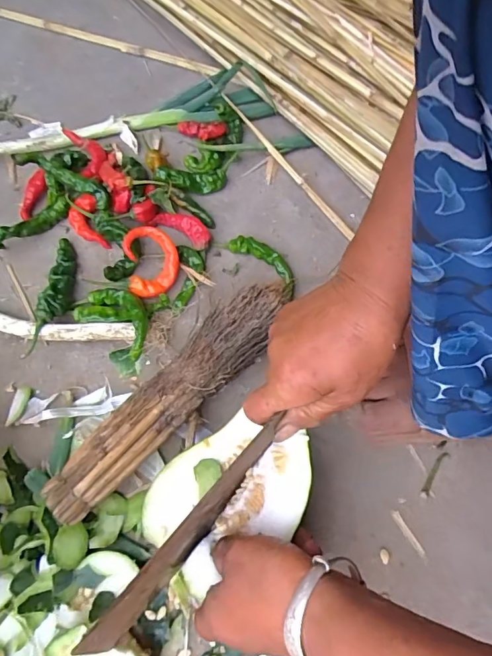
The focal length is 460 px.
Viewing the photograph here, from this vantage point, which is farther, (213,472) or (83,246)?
(83,246)

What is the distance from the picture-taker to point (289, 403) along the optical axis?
0.972 ft

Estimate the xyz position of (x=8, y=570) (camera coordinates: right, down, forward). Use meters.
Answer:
(-0.177, 0.181, 0.347)

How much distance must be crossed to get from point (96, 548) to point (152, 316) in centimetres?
20.6

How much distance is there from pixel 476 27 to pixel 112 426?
0.339 metres

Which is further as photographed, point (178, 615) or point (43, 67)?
point (43, 67)

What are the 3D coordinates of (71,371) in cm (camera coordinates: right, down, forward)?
(-16.5, 4.2, 43.9)

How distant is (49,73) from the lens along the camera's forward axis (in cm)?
61.3

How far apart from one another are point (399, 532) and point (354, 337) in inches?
7.45

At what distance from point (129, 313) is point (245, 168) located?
0.753 ft

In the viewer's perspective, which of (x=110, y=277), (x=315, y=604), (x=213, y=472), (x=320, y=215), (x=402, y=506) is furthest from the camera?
(x=320, y=215)

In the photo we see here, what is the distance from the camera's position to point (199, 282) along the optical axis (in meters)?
0.457

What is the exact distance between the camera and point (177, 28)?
60.9cm

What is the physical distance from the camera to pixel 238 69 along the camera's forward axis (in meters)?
0.560

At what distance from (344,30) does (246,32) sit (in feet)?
0.388

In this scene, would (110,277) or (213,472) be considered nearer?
(213,472)

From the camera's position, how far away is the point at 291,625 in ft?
0.775

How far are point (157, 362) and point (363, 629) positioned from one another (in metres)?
0.283

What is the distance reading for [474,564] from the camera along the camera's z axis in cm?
35.8

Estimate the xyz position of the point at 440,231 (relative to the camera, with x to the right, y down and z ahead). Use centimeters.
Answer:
(8.2, -4.0, 19.5)

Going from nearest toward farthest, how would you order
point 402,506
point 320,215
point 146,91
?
point 402,506 < point 320,215 < point 146,91

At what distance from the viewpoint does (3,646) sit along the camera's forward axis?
32.2 cm

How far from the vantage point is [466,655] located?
196mm
